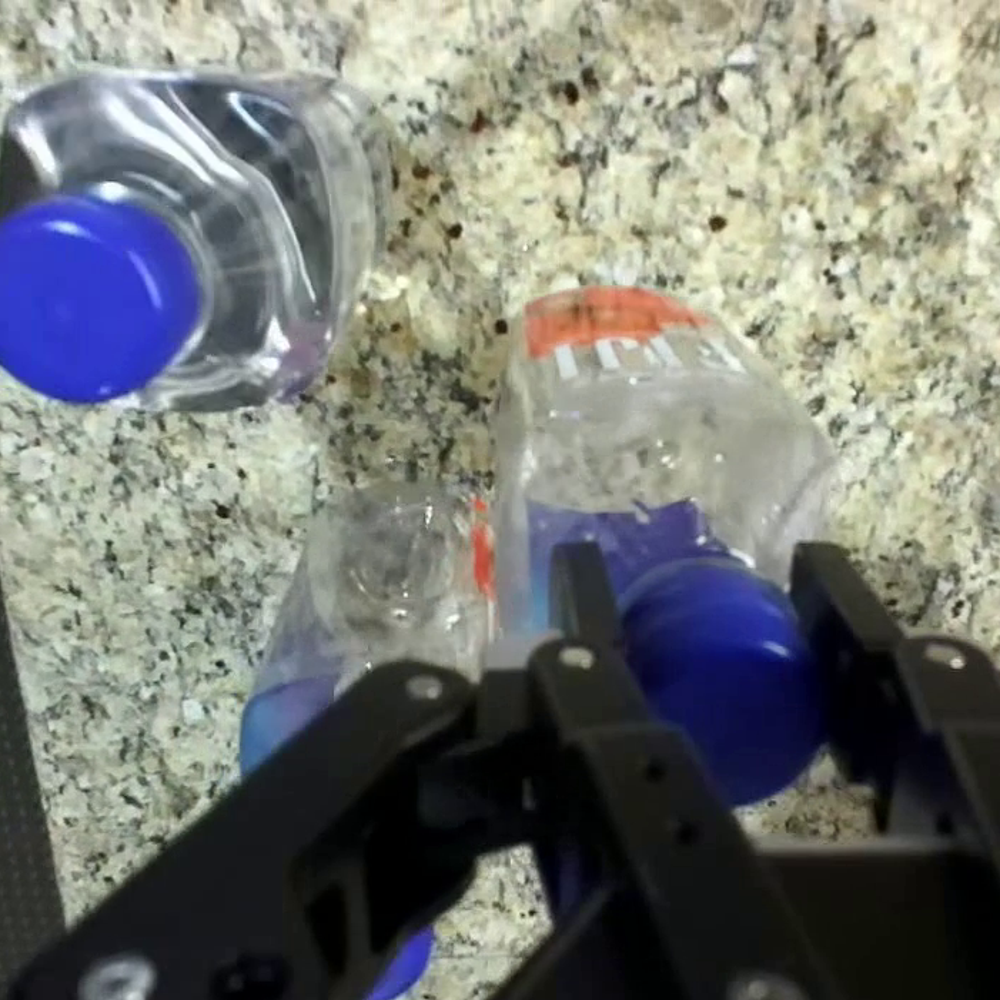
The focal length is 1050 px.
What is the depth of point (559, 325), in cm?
24.2
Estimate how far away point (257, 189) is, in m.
0.191
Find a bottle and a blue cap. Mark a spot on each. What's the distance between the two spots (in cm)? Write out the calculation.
Bottle: pixel (177, 251), depth ≈ 15.9 cm
Blue cap: pixel (89, 297), depth ≈ 15.2 cm
Offset in the image plane ≈ 1.4 cm
Depth offset = 15.9 - 15.2 = 0.7 cm
Distance = sqrt(offset in the image plane^2 + depth offset^2) = sqrt(1.4^2 + 0.7^2) = 1.6 cm
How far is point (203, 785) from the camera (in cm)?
40.5
